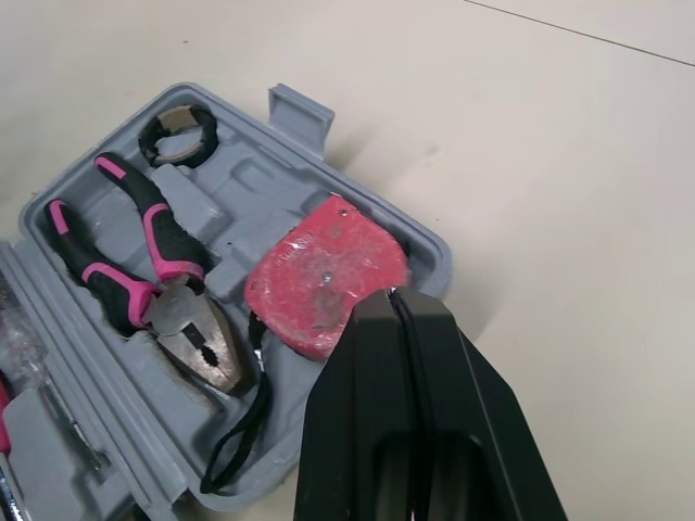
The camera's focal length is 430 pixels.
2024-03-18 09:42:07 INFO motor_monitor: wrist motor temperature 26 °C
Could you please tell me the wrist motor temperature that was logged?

The logged wrist motor temperature was 26 °C.

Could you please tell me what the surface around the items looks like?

A plain, pale cream surface

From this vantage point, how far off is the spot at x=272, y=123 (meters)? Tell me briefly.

Along the camera's viewing axis, the spot at x=272, y=123 is 0.217 m out.

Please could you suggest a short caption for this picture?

Gripper over an open tool case

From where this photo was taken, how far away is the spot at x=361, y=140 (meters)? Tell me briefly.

The spot at x=361, y=140 lies at roughly 0.228 m from the camera.

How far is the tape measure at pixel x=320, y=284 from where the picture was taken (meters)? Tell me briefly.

The distance between the lens and the tape measure at pixel x=320, y=284 is 0.158 m.

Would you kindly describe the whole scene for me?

An open grey plastic case lies on a pale surface, holding pliers with black and pink handles, a red tape measure with a black strap, and a dark ring-shaped item that looks like a roll of tape. Some of the moulded slots in the case are empty. A black gripper reaches in from the bottom of the view.

